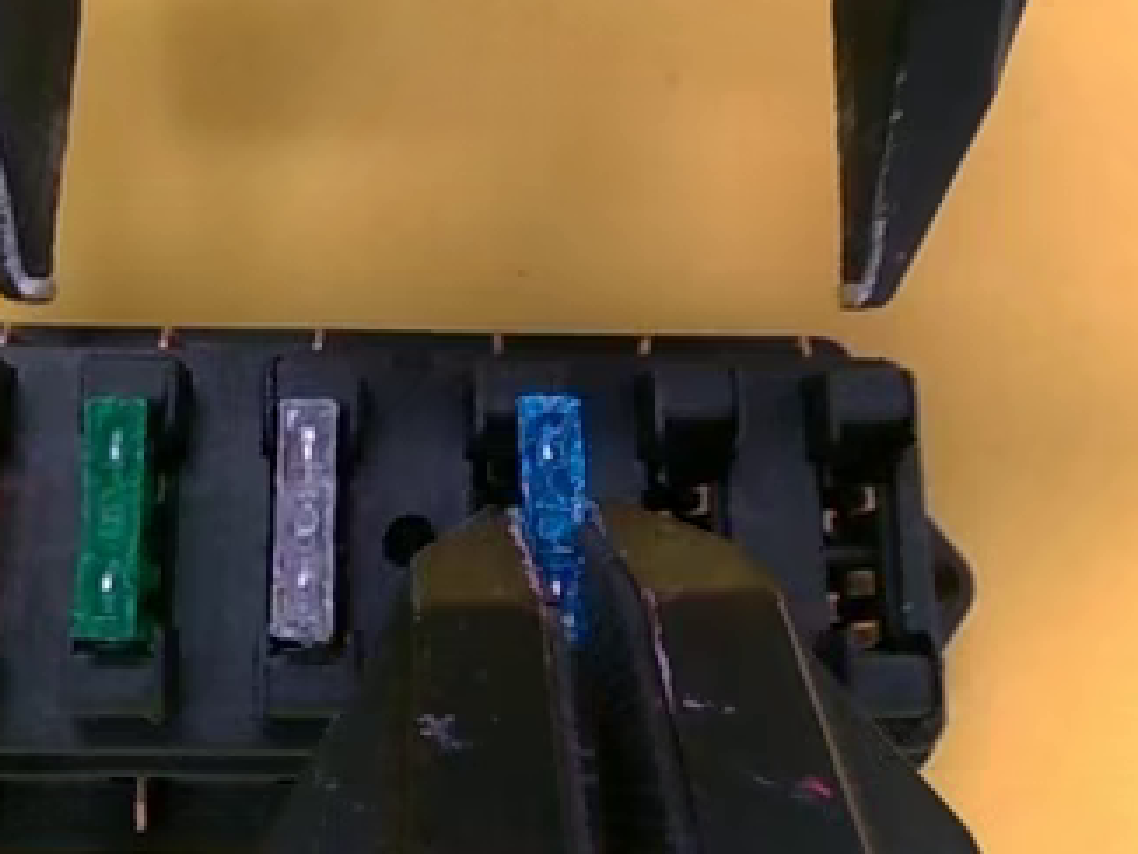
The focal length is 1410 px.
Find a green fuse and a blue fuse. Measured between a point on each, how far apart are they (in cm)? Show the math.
Green fuse: pixel (117, 425), depth ≈ 12.1 cm
Blue fuse: pixel (551, 435), depth ≈ 11.7 cm
Gap across the image ≈ 3.7 cm
Depth gap = 12.1 - 11.7 = 0.4 cm
Straight-line distance = sqrt(gap across the image^2 + depth gap^2) = sqrt(3.7^2 + 0.4^2) = 3.7 cm
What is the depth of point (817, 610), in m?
0.122
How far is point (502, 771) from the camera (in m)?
0.066
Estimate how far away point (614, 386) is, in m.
0.129
